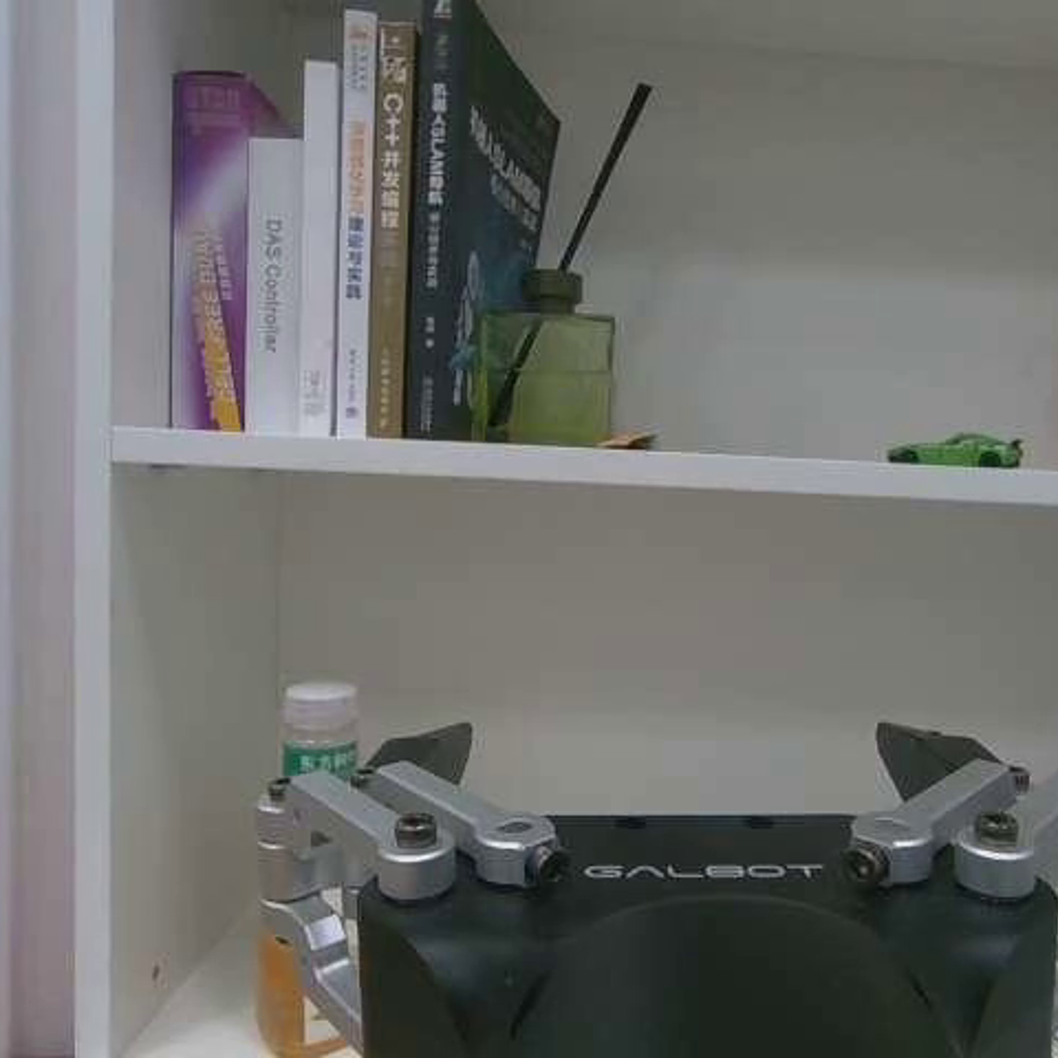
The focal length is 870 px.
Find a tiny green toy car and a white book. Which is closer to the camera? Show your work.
Tiny green toy car: pixel (968, 450), depth ≈ 53.3 cm
White book: pixel (351, 166), depth ≈ 48.4 cm
Depths: 48.4 < 53.3
Closer: white book
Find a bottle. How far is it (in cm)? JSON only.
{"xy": [552, 402], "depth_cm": 56.0}
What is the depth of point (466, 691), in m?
0.698
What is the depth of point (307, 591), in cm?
68.7
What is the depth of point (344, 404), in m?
0.494
